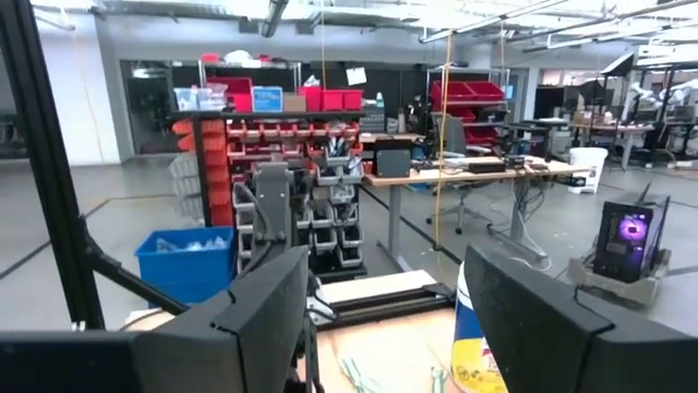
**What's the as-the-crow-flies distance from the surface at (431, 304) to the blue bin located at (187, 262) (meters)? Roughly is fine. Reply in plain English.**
About 1.8m apart.

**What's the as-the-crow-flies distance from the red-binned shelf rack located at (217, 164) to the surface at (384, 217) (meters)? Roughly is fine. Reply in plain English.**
About 1.8m apart.

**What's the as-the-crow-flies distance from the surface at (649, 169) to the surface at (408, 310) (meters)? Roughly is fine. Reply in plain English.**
About 6.5m apart.

